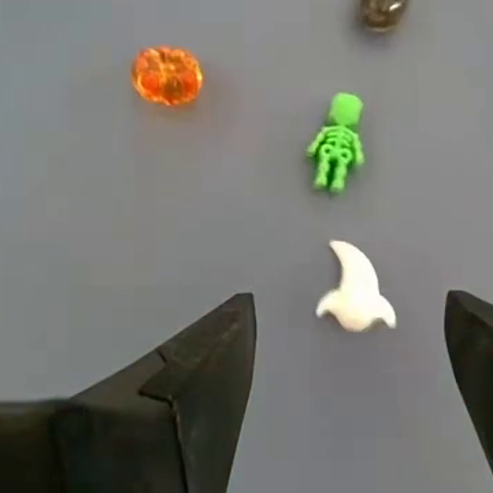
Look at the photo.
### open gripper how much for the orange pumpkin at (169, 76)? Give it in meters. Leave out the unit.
0.023

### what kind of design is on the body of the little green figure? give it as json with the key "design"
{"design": "skeleton bones with ribs"}

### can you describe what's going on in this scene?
a few small trinkets are spread out on a plain grey surface, including a translucent orange one, a green figure and a white curved piece. part of a dark shiny object shows at the top edge, and two black gripper fingers reach in from the bottom corners.

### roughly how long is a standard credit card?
a standard credit card is about 8.6 cm long.

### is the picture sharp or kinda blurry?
a bit soft and blurry

